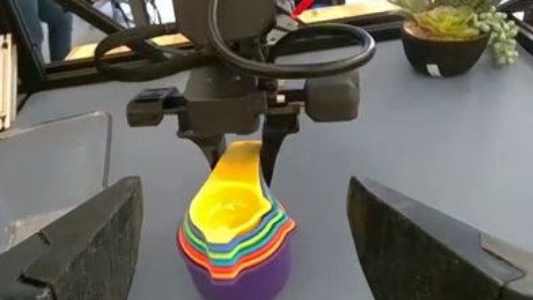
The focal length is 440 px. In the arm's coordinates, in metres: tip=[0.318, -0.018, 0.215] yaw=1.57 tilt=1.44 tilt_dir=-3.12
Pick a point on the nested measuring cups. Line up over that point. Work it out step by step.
Nested measuring cups: at (237, 239)
Where the gripper would land: below the image
Offset right in the image ≈ -0.018 m
Offset up in the image ≈ 0.137 m
Image right, in the arm's axes = (cos(yaw), sin(yaw)) = (cos(1.57), sin(1.57)) = (0.001, 1.000)
Image up, in the arm's axes = (-sin(yaw), cos(yaw)) = (-1.000, 0.001)
Move = offset right · image right + offset up · image up = -0.018 · (0.001, 1.000) + 0.137 · (-1.000, 0.001) = (-0.137, -0.018) m
New position = tip + move = (0.318, -0.018) + (-0.137, -0.018) = (0.181, -0.036) m
Distance to move = √((-0.137)² + (-0.018)²) = 0.138 m
Lined up before the move (within 0.02 m)? 0.138 ≥ 0.02, so no
